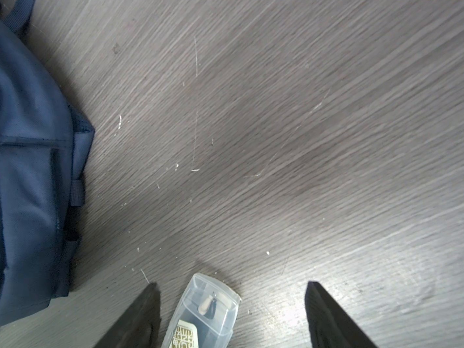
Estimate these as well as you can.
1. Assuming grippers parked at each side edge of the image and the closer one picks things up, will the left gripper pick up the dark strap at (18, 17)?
Yes
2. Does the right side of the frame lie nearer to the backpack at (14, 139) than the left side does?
No
